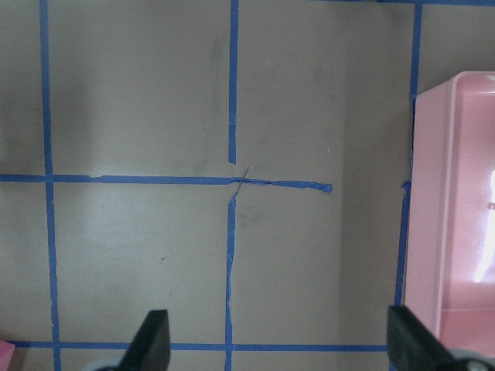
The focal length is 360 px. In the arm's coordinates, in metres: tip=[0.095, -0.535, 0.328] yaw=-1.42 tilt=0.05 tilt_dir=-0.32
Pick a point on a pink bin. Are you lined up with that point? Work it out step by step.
Pink bin: pixel (456, 193)
Going straight down, the gripper lands at: (254, 215)
Error right in the picture ~ 0.274 m
Error up in the picture ~ 0.025 m
Picture right, in the arm's axes = (cos(yaw), sin(yaw)) = (cos(-1.42), sin(-1.42)) = (0.150, -0.989)
Picture up, in the arm's axes = (-sin(yaw), cos(yaw)) = (0.989, 0.150)
Move = error right * picture right + error up * picture up = 0.274 * (0.150, -0.989) + 0.025 * (0.989, 0.150) = (0.066, -0.267) m
New position = tip + move = (0.095, -0.535) + (0.066, -0.267) = (0.161, -0.802) m
Distance to move = sqrt(0.066**2 + (-0.267)**2) = 0.275 m
Lined up (within 0.02 m)? 0.275 >= 0.02, so no
